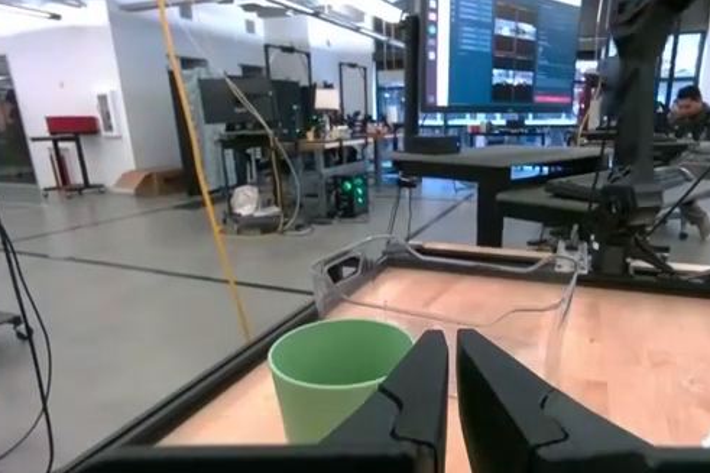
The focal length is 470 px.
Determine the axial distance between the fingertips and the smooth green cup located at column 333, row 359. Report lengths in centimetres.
approximately 17.9 centimetres
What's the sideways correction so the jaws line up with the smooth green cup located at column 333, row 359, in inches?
left by 2.3 inches
